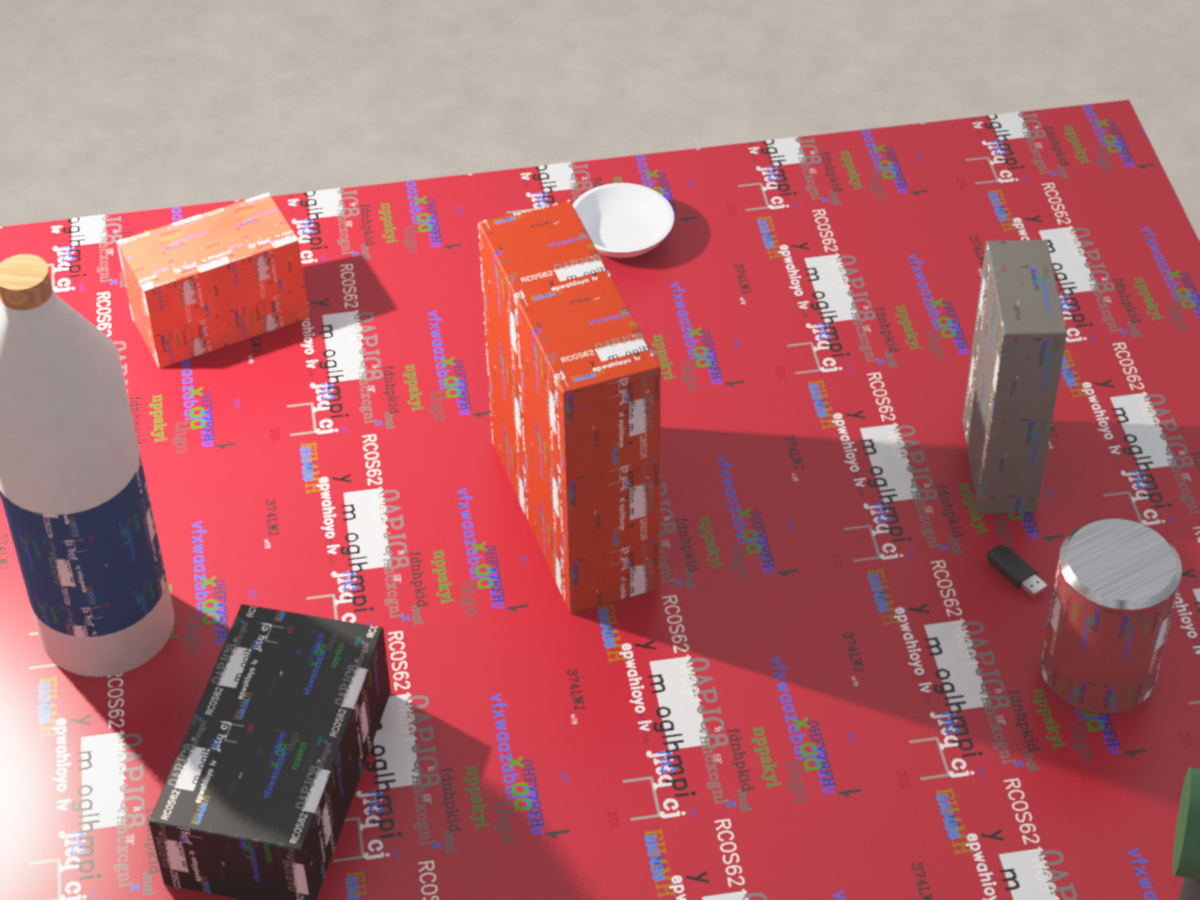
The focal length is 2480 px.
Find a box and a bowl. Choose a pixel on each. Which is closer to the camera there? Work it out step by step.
Box: at (1013, 375), depth ~ 159.0 cm
Bowl: at (624, 218), depth ~ 189.6 cm
Comparison: 159.0 < 189.6
Answer: box
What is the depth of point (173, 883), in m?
1.48
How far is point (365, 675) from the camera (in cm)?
151.2
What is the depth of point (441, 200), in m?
1.92
